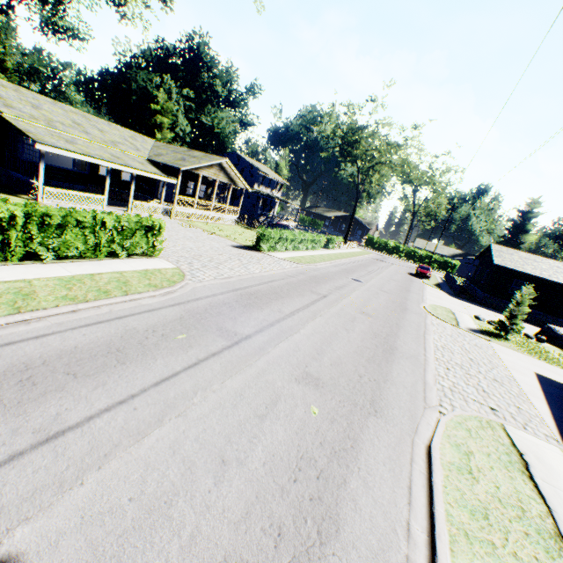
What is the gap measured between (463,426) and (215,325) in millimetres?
7186

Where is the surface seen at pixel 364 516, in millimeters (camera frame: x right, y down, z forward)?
(1265, 3582, 4285)

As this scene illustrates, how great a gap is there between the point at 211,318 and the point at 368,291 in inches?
537

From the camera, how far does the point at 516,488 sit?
5598mm

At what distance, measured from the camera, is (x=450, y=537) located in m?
4.23

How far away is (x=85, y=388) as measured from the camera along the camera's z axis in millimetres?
5051

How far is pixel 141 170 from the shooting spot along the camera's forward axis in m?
21.6

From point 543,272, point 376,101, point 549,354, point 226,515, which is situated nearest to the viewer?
point 226,515

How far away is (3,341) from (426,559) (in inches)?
322

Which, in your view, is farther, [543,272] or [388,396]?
[543,272]

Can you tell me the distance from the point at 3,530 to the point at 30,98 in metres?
28.9

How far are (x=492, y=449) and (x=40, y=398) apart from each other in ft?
30.4

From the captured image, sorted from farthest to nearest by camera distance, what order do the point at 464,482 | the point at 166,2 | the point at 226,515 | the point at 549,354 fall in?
1. the point at 549,354
2. the point at 166,2
3. the point at 464,482
4. the point at 226,515

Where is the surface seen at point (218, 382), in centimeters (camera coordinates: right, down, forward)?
(-139, 223, 623)

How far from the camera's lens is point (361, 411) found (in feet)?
22.1

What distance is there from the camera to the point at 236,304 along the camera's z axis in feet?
35.0

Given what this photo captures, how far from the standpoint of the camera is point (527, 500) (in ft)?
17.7

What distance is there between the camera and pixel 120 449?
164 inches

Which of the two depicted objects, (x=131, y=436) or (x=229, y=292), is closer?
(x=131, y=436)

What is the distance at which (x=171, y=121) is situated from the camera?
52.0 m

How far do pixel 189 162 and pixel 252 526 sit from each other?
27.7 m

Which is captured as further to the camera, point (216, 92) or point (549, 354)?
point (216, 92)

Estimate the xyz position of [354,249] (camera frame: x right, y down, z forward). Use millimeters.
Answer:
(13036, -5767, 50562)
